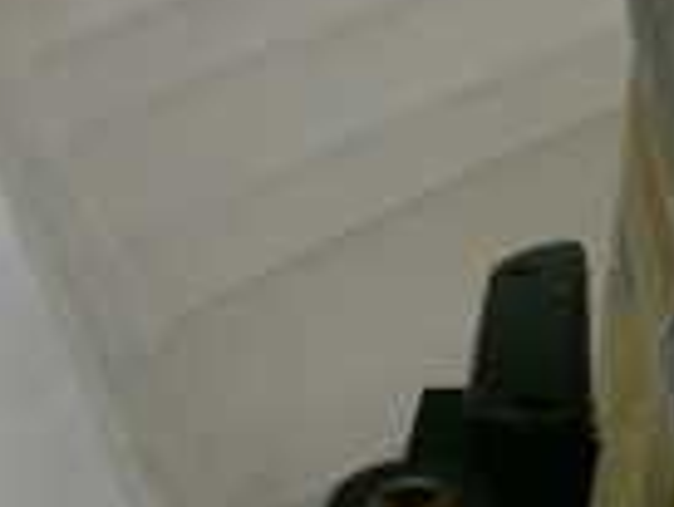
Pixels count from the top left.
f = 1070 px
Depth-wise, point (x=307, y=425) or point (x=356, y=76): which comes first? Point (x=307, y=425)
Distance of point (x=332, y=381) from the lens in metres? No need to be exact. 0.23 m
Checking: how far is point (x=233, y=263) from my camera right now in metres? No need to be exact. 0.25 m
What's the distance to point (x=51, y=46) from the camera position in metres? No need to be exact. 0.26 m
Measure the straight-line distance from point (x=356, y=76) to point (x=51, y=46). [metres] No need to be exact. 0.07 m
